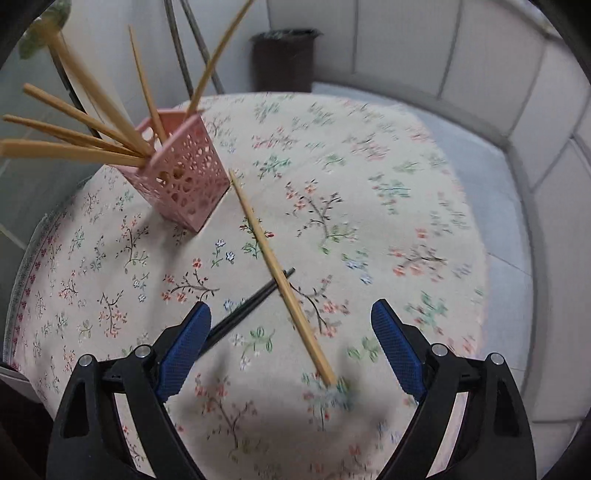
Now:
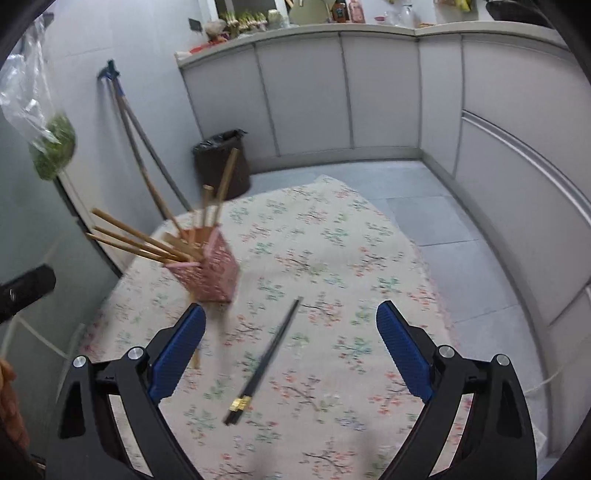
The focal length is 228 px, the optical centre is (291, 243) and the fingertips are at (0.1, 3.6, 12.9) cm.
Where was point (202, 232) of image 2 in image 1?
[175, 118]
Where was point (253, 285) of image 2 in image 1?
[234, 218]
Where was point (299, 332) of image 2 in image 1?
[261, 328]
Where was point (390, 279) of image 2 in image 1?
[438, 304]
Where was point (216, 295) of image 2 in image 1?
[175, 214]
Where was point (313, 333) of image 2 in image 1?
[283, 342]
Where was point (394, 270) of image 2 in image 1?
[449, 290]
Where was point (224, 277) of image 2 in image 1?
[195, 191]
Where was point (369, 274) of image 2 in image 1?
[413, 278]
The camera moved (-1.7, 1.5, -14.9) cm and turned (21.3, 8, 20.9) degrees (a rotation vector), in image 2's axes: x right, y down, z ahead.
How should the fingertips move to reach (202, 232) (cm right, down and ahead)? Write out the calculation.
Same point in image 1: (175, 118)
Lens distortion: too large to triangulate
Estimated depth ~ 31.9 cm
Right of the camera ~ -13.1 cm
Down from the camera ~ -1.7 cm
From the fingertips = (right, down, depth) - fingertips = (-13.1, -1.7, 31.9) - (0.1, 3.6, 12.9) = (-13.2, -5.3, 19.0) cm
Between the fingers? no
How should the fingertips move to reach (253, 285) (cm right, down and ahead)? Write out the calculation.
Same point in image 1: (234, 218)
Lens distortion: small
Corrected for the turn = (234, 218) rotated by (-21.3, -8, -20.9) degrees = (206, 334)
Shift in y = 334 - 285 = 49 px
Pixels from centre = 334 - 243 = 91 px
Depth = (focal length * move down - pixels from centre * move ahead) / shift = (228 * 1.5 - 91 * (-14.9)) / 49 = (342 - (-1355.9)) / 49 = 1697.9 / 49 = 34.7 cm
Right of the camera ~ -6.0 cm
Down from the camera ~ 6.6 cm
From the fingertips = (right, down, depth) - fingertips = (-6.0, 6.6, 34.7) - (0.1, 3.6, 12.9) = (-6.1, 3.0, 21.8) cm
Between the fingers? no
